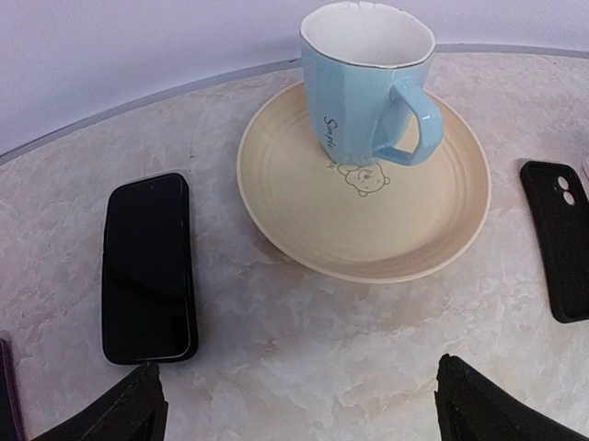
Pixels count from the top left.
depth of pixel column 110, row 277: 220 mm
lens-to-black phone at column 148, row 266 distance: 222 mm
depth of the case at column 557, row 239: 219 mm
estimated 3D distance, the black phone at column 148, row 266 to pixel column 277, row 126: 157 mm
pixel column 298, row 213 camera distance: 243 mm
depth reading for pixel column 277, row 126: 273 mm
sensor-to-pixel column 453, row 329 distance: 202 mm
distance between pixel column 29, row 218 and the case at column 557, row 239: 512 mm
